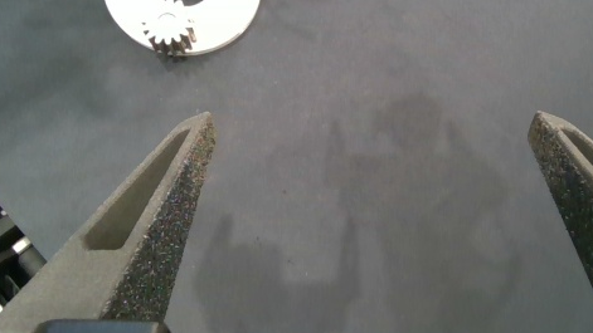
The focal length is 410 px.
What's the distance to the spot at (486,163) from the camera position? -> 37 centimetres
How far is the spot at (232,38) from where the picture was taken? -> 37 centimetres
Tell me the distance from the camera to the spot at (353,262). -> 35 centimetres
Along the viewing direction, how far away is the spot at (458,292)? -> 35 centimetres
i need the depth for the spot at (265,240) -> 35 centimetres
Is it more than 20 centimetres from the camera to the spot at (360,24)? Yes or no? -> yes
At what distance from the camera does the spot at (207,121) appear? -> 12 centimetres
